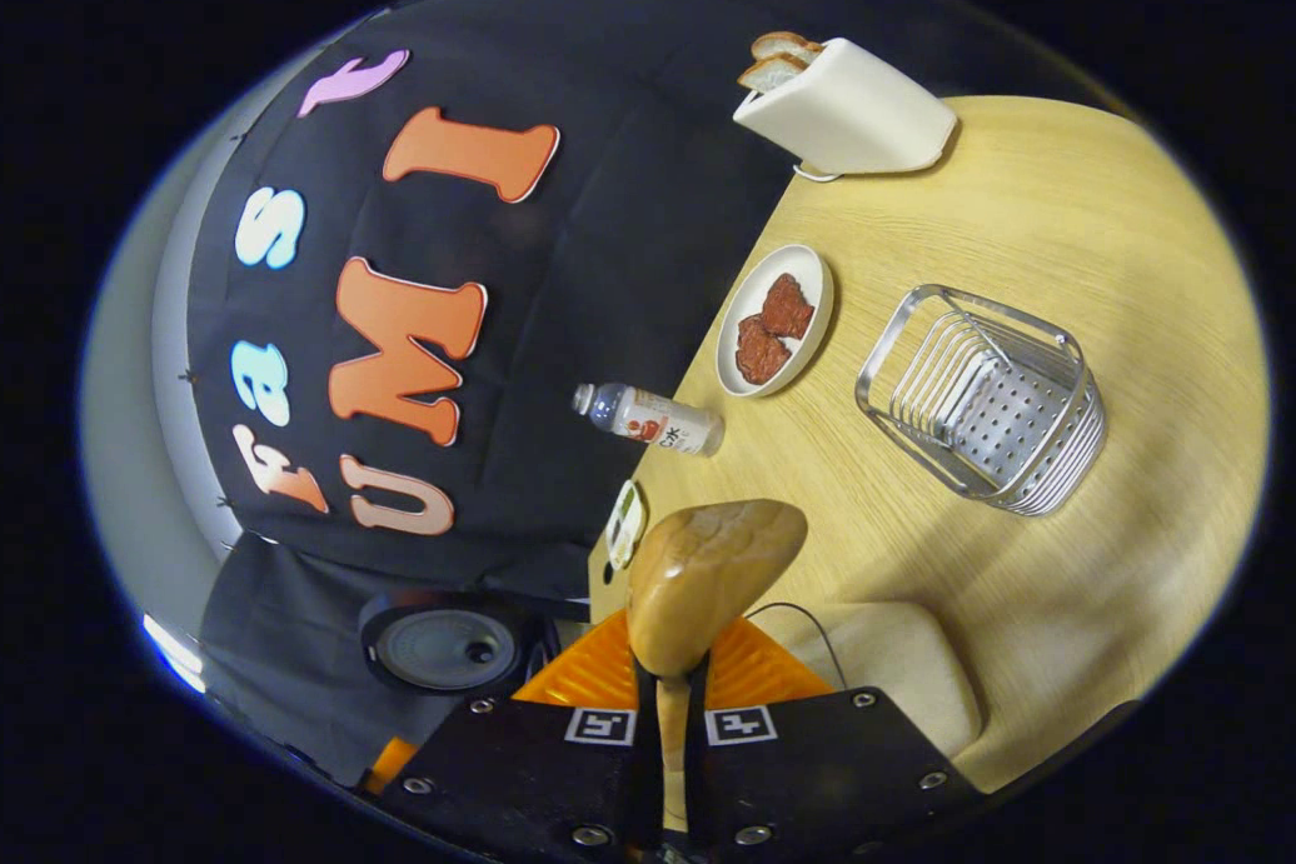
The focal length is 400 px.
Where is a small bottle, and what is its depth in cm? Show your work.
Position in the image: (628, 411)
Edge pixels: (575, 396), (721, 438)
Span in the image = sqrt((721 - 575)^2 + (438 - 396)^2) = 152 px
Real span ≈ 18.2 cm
Distance = focal length * real span / span in the image = 400 * 18.2 / 152 = 47.9 cm
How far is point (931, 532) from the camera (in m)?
0.20
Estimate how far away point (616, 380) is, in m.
0.72
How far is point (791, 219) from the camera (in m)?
0.48
